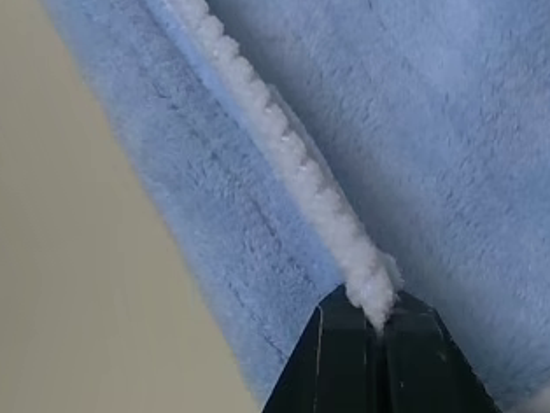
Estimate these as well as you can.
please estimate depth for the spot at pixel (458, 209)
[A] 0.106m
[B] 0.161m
B

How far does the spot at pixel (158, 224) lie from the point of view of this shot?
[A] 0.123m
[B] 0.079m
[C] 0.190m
C

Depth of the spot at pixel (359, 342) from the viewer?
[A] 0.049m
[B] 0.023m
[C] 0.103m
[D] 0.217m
C

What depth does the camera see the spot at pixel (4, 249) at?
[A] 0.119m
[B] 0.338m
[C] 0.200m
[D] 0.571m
C

